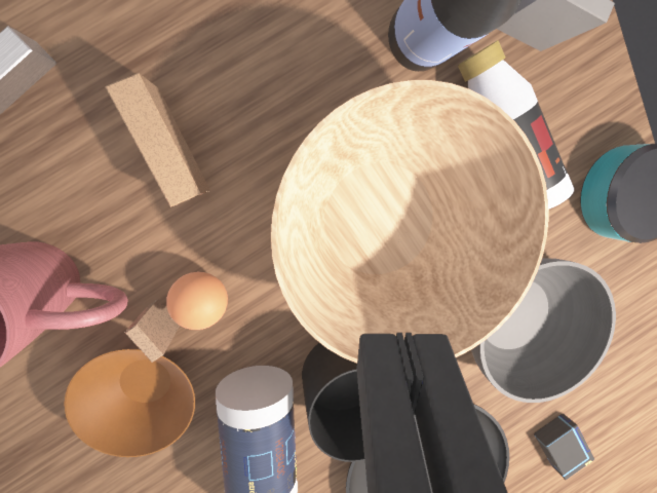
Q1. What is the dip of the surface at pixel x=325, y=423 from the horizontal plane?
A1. 89 degrees.

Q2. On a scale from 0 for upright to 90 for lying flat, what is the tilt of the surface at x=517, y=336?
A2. 90 degrees.

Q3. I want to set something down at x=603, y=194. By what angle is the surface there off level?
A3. 89 degrees.

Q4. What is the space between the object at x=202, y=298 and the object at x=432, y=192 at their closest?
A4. 6.1 cm.

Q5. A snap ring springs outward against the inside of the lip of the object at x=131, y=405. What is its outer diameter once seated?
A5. 8.7 cm.

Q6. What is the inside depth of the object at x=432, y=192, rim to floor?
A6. 7.6 cm.

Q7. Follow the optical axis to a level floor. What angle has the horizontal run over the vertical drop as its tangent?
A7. 15 degrees.

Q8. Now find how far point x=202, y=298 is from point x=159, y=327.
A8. 4.3 cm.

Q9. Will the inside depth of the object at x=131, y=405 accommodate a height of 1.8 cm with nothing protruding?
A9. Yes.

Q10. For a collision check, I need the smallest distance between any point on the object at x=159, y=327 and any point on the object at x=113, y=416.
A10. 0.3 cm.

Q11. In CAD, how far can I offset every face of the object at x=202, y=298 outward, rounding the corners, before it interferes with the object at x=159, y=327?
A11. 1.0 cm.

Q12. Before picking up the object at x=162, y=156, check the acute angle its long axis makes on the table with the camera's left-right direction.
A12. 67 degrees.

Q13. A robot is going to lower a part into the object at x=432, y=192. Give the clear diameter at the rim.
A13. 17.4 cm.

